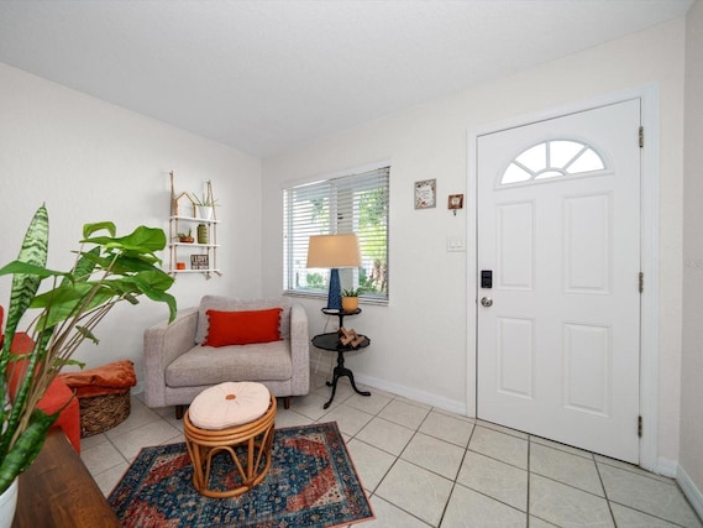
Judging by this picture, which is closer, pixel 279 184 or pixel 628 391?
pixel 628 391

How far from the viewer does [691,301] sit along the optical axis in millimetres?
1490

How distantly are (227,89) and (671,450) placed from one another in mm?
3389

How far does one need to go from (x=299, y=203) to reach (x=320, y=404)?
77.3 inches

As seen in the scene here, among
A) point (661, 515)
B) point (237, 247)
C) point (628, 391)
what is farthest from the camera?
point (237, 247)

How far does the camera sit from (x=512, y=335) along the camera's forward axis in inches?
78.0

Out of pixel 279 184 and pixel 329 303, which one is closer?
pixel 329 303

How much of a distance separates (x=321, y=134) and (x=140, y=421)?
2733 millimetres

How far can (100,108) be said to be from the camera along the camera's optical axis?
2.11 metres

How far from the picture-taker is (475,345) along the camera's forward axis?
6.86ft

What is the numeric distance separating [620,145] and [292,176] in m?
2.56

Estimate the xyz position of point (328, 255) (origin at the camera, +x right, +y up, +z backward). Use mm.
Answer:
(-185, 65, -2161)

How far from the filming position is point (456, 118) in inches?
84.4

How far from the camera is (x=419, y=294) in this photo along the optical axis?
232 centimetres

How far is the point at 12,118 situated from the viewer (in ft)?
5.70

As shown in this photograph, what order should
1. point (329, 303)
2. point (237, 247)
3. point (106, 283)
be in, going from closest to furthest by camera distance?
point (106, 283) → point (329, 303) → point (237, 247)

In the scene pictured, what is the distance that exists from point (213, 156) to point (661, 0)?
125 inches

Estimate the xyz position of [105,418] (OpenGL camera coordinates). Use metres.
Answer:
(-1.60, -1.00, -1.80)

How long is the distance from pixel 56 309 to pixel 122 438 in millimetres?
1752

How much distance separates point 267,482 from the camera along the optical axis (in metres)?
1.43

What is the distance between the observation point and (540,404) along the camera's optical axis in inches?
74.8

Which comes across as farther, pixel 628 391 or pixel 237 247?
pixel 237 247

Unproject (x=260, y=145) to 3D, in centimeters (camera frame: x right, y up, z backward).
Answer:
(-96, 123, -296)
